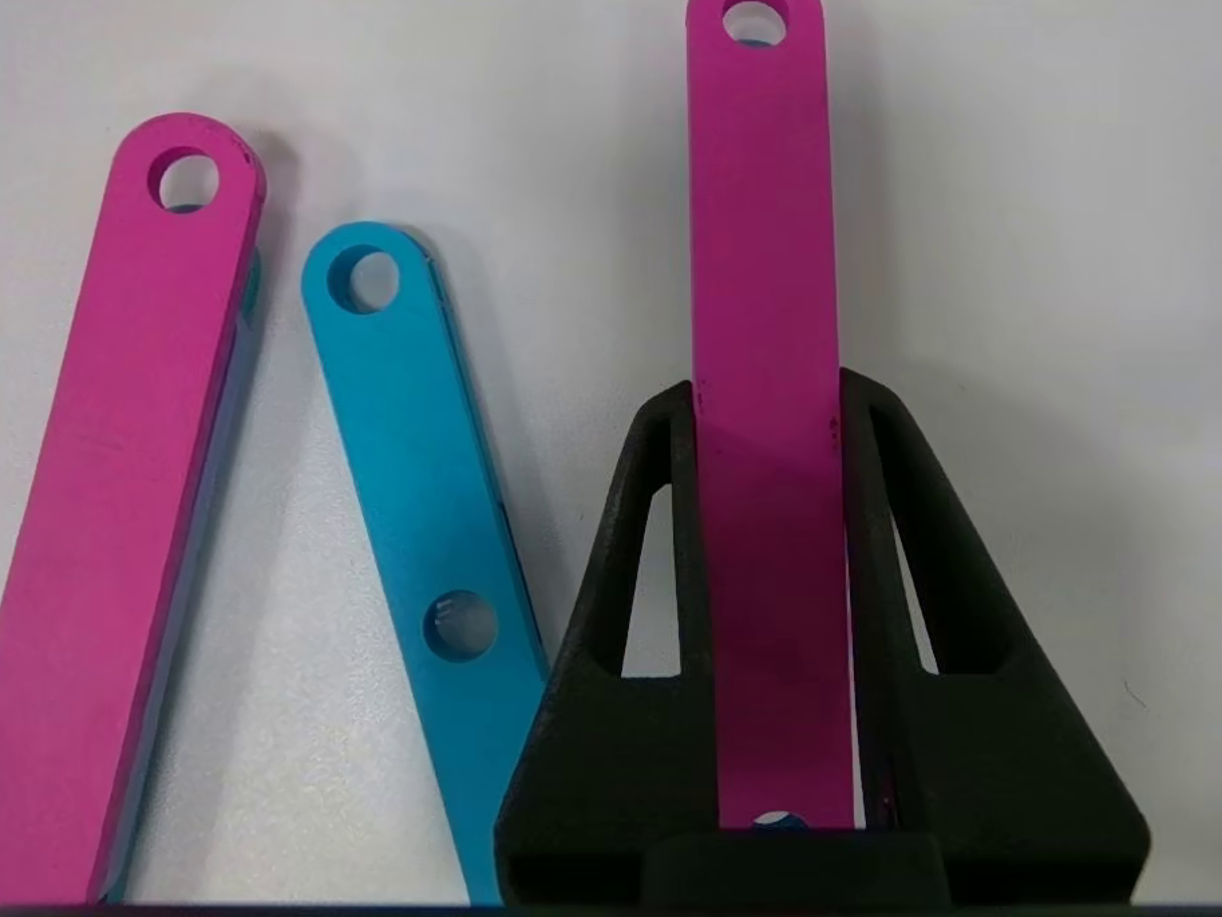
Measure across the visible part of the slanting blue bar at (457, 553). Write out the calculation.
Real size ~ 1.9 cm
Opposite edges: (379, 575), (513, 538)
Apparent size = sqrt((513 - 379)**2 + (575 - 538)**2) = 139 px
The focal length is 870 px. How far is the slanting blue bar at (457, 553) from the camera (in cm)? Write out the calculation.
Distance = focal length * real size / apparent size = 870 * 1.9 / 139 = 11.9 cm
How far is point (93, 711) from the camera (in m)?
0.11
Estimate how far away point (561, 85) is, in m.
0.14
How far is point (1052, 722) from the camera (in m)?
0.08
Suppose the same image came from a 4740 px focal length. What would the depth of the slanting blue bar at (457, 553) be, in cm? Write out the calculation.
Distance = focal length * real size / apparent size = 4740 * 1.9 / 139 = 64.8 cm
